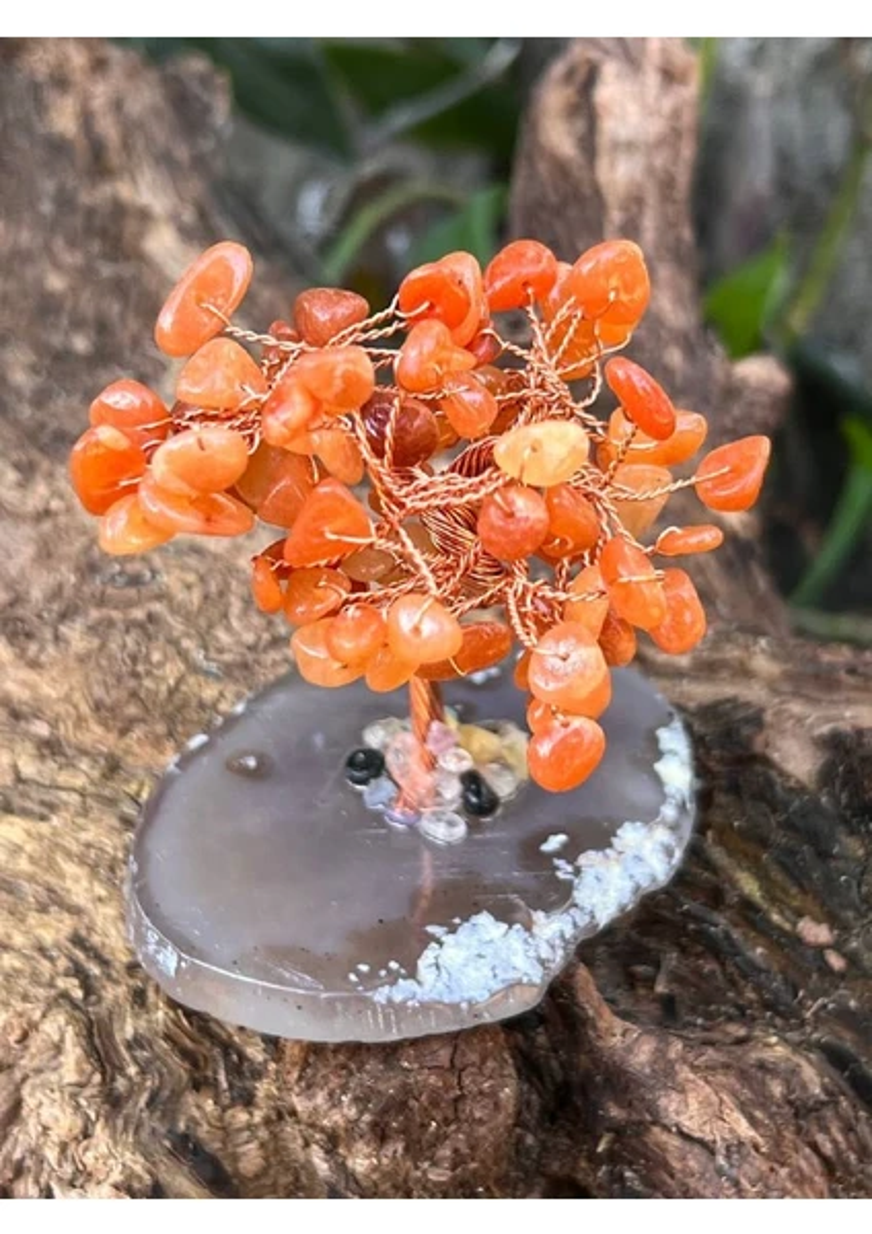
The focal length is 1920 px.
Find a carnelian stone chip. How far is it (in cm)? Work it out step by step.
Position in the image: (204, 299)
Edge pixels: (165, 352), (241, 245)
Size in the image = sqrt((241 - 165)^2 + (352 - 245)^2) = 131 px
Real size ≈ 1.4 cm
Depth = focal length * real size / size in the image = 1920 * 1.4 / 131 = 20.5 cm
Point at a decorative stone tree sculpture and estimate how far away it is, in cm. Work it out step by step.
Position in the image: (418, 618)
Edge pixels: (375, 1037), (455, 253)
Size in the image = sqrt((455 - 375)^2 + (1037 - 253)^2) = 788 px
Real size ≈ 8.7 cm
Depth = focal length * real size / size in the image = 1920 * 8.7 / 788 = 21.2 cm
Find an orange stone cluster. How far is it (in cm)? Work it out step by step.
Position in the image: (437, 476)
Edge pixels: (103, 395), (714, 543)
Size in the image = sqrt((714 - 103)^2 + (543 - 395)^2) = 629 px
Real size ≈ 6.8 cm
Depth = focal length * real size / size in the image = 1920 * 6.8 / 629 = 20.8 cm
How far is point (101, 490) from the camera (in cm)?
20.7
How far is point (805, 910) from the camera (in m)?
0.234
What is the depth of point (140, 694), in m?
0.260
